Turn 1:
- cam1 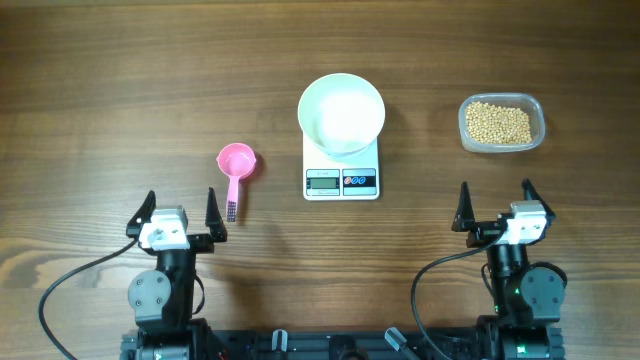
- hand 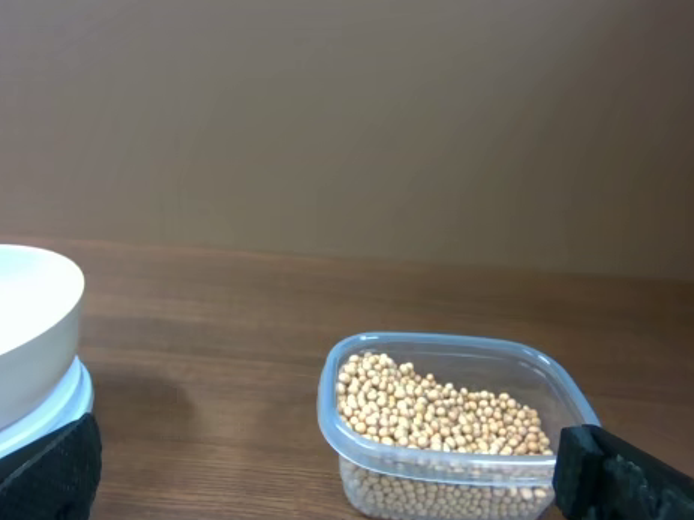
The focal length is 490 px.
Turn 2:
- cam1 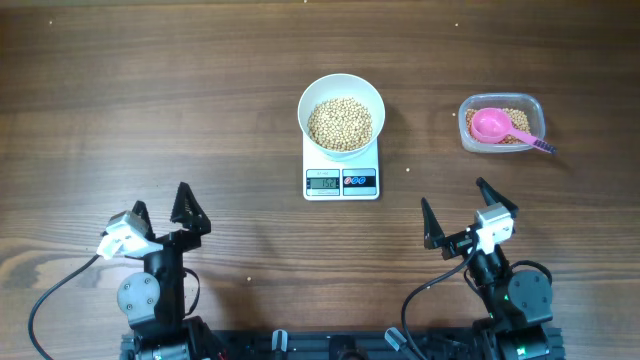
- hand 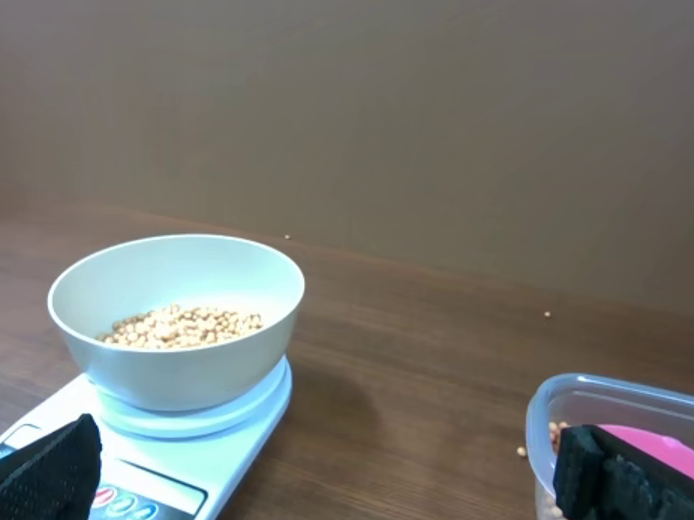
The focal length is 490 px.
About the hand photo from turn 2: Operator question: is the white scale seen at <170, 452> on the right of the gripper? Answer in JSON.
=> {"value": false}
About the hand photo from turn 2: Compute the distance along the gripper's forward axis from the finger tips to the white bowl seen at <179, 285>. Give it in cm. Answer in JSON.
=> {"value_cm": 29.3}
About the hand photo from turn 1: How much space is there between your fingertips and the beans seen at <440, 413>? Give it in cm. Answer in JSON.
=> {"value_cm": 23.5}
